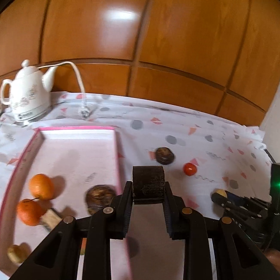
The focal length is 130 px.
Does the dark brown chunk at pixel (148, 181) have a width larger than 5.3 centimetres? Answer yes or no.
No
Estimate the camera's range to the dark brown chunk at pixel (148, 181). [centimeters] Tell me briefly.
The dark brown chunk at pixel (148, 181) sits about 10.8 centimetres away.
